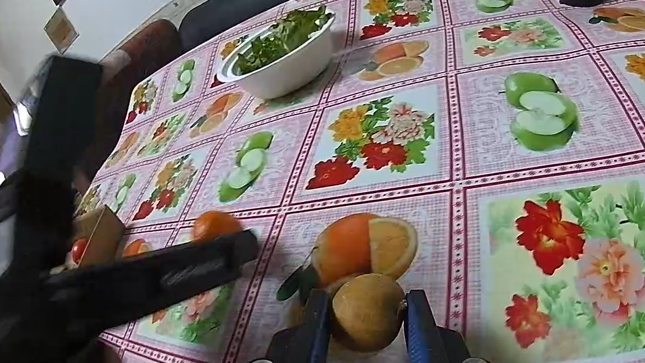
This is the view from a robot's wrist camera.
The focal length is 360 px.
Prompt: What's the depth of the small round yellow-brown fruit at pixel <366, 320> in this frame? Give it in m. Round it.
Response: 0.11 m

Prompt: Give me the width of the small round yellow-brown fruit at pixel <366, 320>, please. Give it in m. Round it.
Response: 0.02 m

